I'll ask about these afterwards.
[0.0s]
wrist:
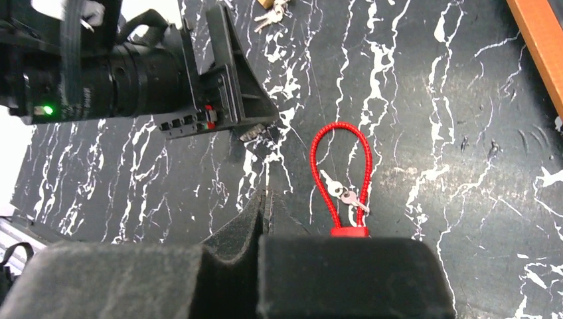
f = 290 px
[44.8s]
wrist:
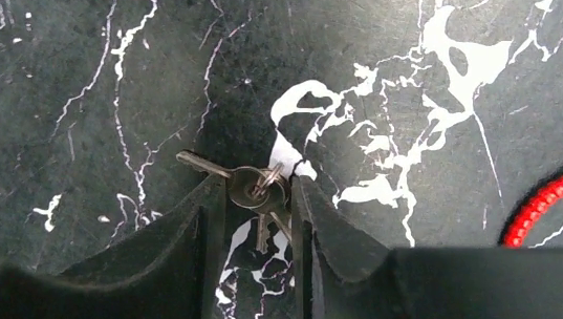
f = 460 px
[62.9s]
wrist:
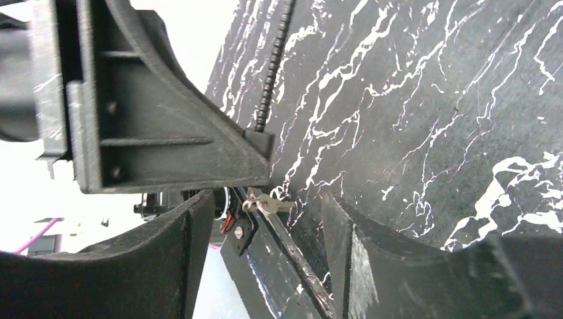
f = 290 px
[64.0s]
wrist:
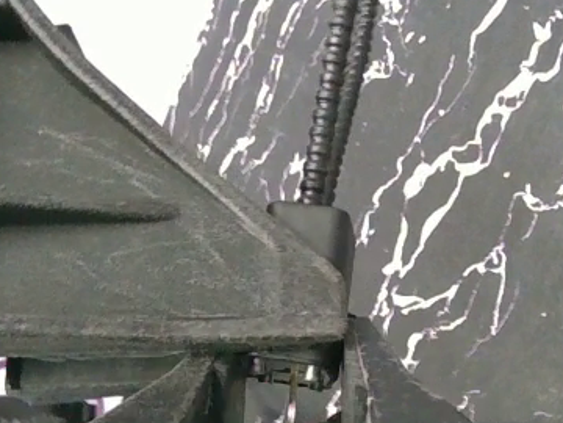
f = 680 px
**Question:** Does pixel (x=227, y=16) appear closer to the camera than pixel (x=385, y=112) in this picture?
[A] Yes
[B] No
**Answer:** [B] No

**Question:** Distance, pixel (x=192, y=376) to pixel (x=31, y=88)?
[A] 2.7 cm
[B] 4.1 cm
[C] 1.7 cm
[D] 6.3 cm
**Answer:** [D] 6.3 cm

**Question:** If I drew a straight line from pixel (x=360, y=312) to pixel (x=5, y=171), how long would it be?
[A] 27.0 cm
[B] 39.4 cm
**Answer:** [A] 27.0 cm

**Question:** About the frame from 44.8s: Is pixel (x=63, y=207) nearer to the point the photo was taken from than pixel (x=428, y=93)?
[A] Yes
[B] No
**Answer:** [B] No

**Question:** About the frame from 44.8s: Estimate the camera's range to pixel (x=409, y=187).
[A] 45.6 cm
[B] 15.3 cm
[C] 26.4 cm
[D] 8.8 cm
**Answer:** [B] 15.3 cm

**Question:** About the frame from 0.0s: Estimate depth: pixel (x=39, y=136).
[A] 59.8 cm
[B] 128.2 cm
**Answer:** [A] 59.8 cm

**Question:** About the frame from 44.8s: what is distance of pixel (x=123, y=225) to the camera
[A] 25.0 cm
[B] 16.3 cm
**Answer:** [B] 16.3 cm

